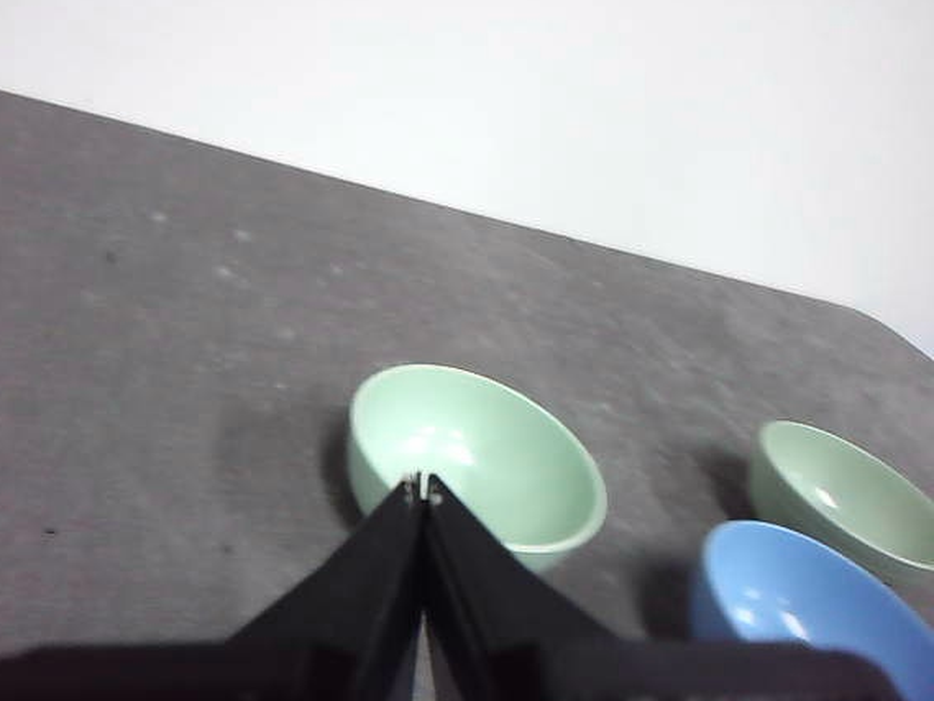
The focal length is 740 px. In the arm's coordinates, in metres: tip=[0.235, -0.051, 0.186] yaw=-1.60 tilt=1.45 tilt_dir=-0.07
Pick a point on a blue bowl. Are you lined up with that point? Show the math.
Blue bowl: at (803, 613)
Going straight down, the gripper lands: below the image
Error right in the image ≈ 0.284 m
Error up in the image ≈ 0.198 m
Image right, in the arm's axes = (cos(yaw), sin(yaw)) = (cos(-1.60), sin(-1.60)) = (-0.029, -1.000)
Image up, in the arm's axes = (-sin(yaw), cos(yaw)) = (1.000, -0.029)
Move = error right · image right + error up · image up = 0.284 · (-0.029, -1.000) + 0.198 · (1.000, -0.029) = (0.190, -0.290) m
Target = tip + move = (0.235, -0.051) + (0.190, -0.290) = (0.425, -0.341) m
Distance to move = √(0.190² + (-0.290)²) = 0.347 m
Lined up (within 0.02 m)? 0.347 ≥ 0.02, so no
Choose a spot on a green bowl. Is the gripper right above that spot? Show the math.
Green bowl: at (478, 462)
Going straight down, the gripper lands: below the image
Error right in the image ≈ 0.091 m
Error up in the image ≈ 0.250 m
Image right, in the arm's axes = (cos(yaw), sin(yaw)) = (cos(-1.60), sin(-1.60)) = (-0.029, -1.000)
Image up, in the arm's axes = (-sin(yaw), cos(yaw)) = (1.000, -0.029)
Move = error right · image right + error up · image up = 0.091 · (-0.029, -1.000) + 0.250 · (1.000, -0.029) = (0.247, -0.098) m
Target = tip + move = (0.235, -0.051) + (0.247, -0.098) = (0.482, -0.149) m
Distance to move = √(0.247² + (-0.098)²) = 0.266 m
Lined up (within 0.02 m)? 0.266 ≥ 0.02, so no
